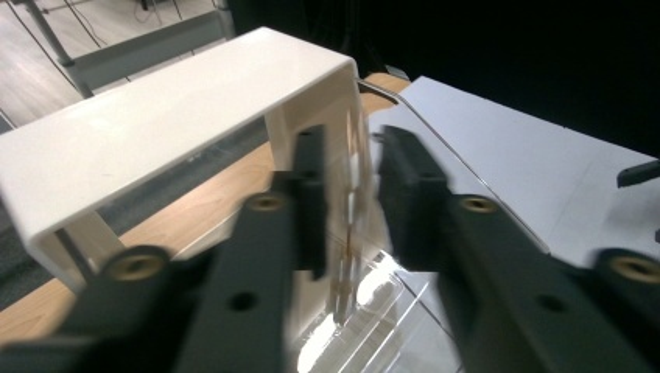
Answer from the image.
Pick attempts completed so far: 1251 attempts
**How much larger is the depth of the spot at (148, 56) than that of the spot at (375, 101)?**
approximately 36.8 in

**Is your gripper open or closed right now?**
Slightly open

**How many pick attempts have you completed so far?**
1251 attempts

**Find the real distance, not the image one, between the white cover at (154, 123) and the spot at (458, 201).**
approximately 4.2 in

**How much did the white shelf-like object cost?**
I can't tell its price from the photo.

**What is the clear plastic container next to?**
The clear plastic container is next to the white shelf-like object.

